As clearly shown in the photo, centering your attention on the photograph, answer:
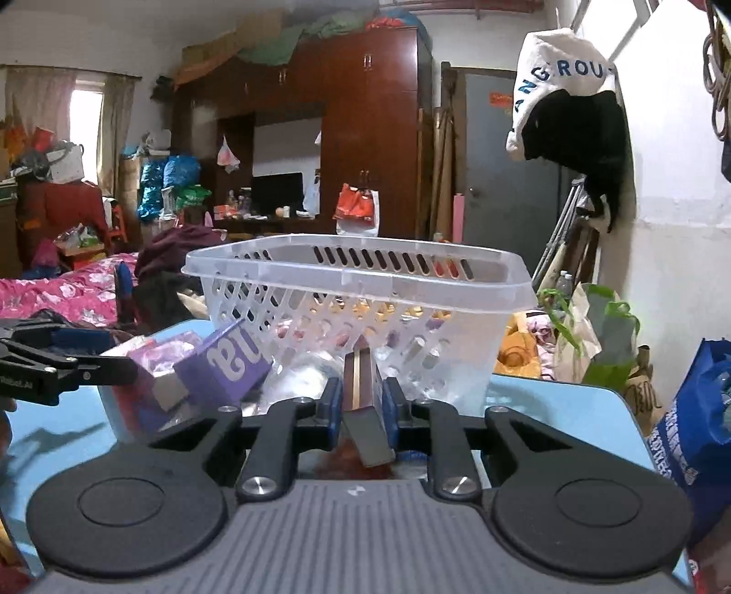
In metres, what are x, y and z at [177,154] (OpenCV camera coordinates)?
(-2.020, -1.648, 3.086)

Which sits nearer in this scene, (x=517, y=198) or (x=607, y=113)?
(x=607, y=113)

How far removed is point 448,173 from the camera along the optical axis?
2563mm

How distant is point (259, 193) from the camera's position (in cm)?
312.6

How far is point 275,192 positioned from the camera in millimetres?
3058

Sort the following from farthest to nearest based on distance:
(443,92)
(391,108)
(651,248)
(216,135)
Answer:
1. (216,135)
2. (443,92)
3. (391,108)
4. (651,248)

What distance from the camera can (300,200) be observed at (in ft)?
9.81

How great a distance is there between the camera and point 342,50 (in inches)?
86.16

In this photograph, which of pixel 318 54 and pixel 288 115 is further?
pixel 288 115

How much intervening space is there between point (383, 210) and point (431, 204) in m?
0.43

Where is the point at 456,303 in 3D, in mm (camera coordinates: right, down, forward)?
(52, -1, 181)

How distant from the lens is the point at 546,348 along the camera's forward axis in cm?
93.4

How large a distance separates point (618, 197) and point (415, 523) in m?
1.45

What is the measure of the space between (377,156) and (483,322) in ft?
8.04

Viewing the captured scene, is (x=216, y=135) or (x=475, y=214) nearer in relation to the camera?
(x=475, y=214)

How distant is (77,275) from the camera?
1.40m

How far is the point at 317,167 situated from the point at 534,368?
9.113 feet

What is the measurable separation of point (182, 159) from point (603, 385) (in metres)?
3.53

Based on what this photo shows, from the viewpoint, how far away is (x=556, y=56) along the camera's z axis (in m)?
0.90

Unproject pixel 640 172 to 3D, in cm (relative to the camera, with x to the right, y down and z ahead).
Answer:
(96.2, -45.9, 81.3)

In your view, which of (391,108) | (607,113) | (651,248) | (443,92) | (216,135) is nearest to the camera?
(651,248)

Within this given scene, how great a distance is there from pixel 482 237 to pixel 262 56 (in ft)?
8.39

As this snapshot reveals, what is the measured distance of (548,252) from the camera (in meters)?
1.74
